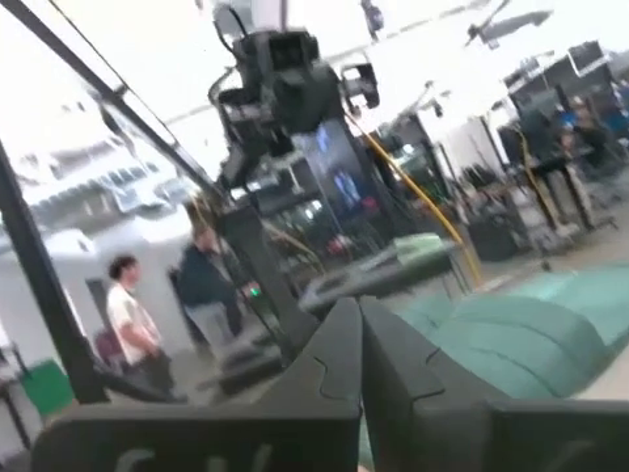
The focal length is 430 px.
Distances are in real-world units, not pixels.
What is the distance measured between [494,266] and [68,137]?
193.26 inches

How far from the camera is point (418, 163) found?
553.9 centimetres

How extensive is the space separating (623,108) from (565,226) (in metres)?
1.933

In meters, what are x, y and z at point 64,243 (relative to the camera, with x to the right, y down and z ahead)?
(-2.886, 0.086, 4.925)

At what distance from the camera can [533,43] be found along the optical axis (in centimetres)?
525.8

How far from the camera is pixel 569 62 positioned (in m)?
5.263

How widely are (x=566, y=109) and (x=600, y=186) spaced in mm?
1134

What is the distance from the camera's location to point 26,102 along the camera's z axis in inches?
154.21

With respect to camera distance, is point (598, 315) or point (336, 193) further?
point (336, 193)

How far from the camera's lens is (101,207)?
4973 mm

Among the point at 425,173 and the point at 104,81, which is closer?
the point at 104,81

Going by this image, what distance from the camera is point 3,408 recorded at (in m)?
4.909

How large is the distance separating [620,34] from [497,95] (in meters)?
1.653

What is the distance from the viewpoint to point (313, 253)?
463.4cm

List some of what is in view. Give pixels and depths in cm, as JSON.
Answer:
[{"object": "teal slides", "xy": [522, 333], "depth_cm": 23.2}]

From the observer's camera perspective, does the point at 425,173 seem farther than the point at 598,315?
Yes

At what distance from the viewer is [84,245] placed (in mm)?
4947

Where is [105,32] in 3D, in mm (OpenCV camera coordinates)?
(-1837, -1793, 3746)
